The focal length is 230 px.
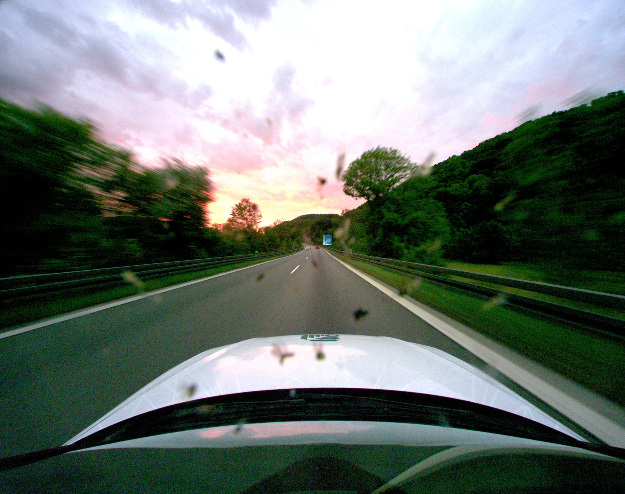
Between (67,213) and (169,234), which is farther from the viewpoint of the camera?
(169,234)

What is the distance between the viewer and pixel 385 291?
310 inches

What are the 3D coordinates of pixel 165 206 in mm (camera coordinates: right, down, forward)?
(-9991, -2572, 15409)

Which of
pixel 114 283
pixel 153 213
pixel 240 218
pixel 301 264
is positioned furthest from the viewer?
pixel 240 218

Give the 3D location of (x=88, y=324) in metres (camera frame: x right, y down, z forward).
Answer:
(-4.65, 1.58, 4.76)

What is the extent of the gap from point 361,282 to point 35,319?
9282 mm

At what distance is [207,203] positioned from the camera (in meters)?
19.3

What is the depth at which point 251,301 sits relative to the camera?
6.63 metres

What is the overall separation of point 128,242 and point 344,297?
54.8ft

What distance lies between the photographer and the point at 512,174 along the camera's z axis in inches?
438

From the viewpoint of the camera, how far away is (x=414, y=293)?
23.1 ft

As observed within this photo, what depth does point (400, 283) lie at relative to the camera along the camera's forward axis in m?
8.65

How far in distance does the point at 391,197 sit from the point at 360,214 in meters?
13.6

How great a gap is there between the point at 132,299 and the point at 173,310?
241cm

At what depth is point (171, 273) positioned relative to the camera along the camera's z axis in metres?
10.3

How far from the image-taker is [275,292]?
7.90 meters

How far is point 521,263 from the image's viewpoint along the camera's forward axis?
1211 cm

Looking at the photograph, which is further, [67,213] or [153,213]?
[153,213]

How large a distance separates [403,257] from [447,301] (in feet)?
68.7

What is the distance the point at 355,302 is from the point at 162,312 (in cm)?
479

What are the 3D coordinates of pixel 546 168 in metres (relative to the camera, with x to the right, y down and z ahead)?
(9.45, -3.12, 9.64)

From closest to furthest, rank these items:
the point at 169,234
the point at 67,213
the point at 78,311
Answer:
the point at 78,311, the point at 67,213, the point at 169,234

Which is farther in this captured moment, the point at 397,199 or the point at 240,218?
the point at 240,218
